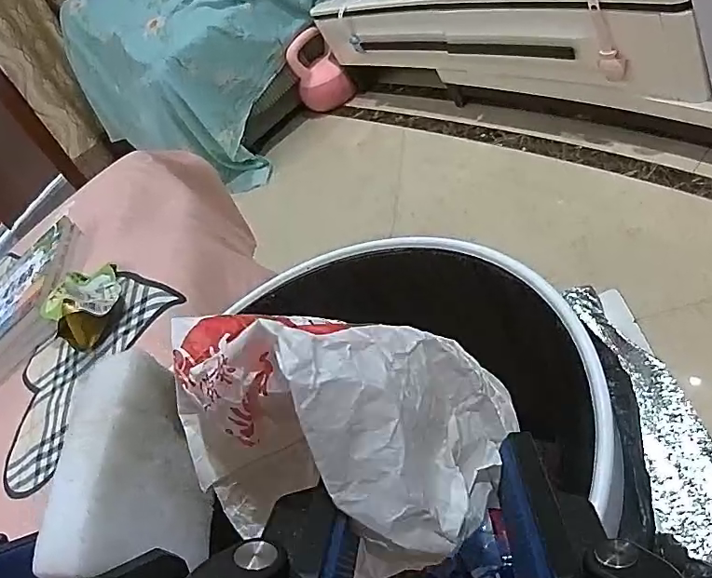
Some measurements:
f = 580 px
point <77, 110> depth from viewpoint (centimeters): 216
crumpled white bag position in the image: <376, 414>
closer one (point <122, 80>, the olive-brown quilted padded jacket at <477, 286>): Olive-brown quilted padded jacket not visible
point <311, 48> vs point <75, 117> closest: point <311, 48>
